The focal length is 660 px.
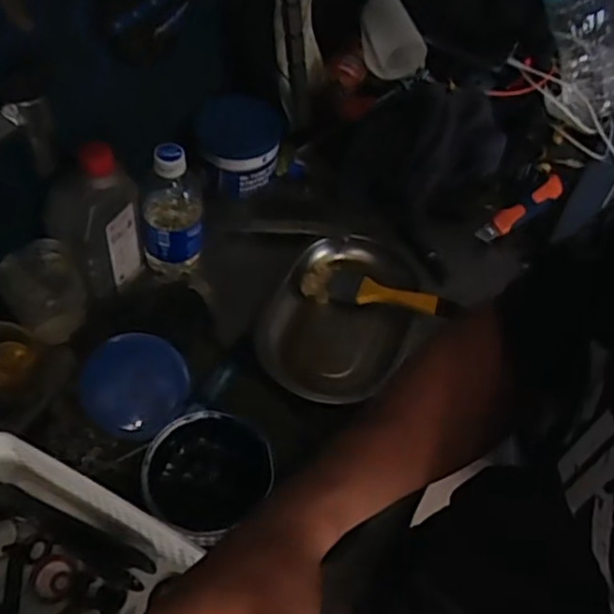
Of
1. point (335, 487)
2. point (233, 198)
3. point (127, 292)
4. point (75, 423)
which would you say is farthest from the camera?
point (233, 198)

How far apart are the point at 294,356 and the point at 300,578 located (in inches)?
15.23

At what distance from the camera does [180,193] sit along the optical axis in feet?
2.197

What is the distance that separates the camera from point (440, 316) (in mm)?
713

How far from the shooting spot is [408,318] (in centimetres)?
72.0

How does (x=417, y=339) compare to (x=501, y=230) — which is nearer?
(x=417, y=339)

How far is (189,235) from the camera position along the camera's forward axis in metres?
0.689

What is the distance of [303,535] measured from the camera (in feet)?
1.117

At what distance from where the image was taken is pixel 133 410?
62.4 centimetres

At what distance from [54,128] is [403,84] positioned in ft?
1.667

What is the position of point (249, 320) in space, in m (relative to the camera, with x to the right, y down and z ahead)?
(-0.063, 0.014, 0.723)

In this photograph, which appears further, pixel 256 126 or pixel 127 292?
pixel 256 126

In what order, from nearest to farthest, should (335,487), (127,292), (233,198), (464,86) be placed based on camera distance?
(335,487), (127,292), (233,198), (464,86)

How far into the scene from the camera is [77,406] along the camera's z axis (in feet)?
2.037

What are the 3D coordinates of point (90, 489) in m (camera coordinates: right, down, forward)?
(-0.164, 0.139, 0.502)

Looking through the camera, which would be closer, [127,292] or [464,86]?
[127,292]

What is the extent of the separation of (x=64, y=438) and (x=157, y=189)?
0.262 meters

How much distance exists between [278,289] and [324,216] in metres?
0.117

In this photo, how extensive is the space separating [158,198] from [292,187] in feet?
0.628

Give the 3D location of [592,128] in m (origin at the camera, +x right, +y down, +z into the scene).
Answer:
(0.421, -0.263, 0.972)

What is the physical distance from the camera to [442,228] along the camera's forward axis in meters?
0.826

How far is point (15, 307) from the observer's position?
613mm

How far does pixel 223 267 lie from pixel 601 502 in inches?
21.77
